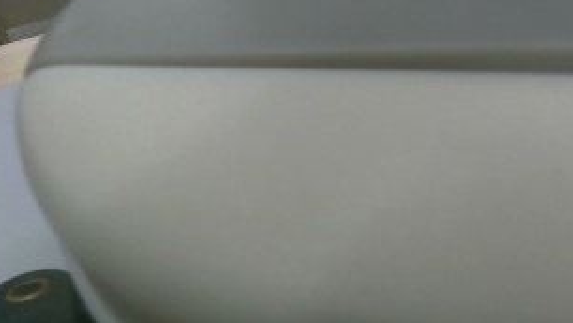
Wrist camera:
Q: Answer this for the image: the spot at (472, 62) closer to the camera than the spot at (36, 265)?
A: yes
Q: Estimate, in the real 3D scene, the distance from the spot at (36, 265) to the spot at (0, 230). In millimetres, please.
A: Straight line: 28mm.
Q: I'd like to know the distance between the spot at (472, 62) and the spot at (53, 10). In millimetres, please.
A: Around 1469mm, point to point.
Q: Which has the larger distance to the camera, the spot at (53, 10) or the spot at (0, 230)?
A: The spot at (53, 10), it's more distant.
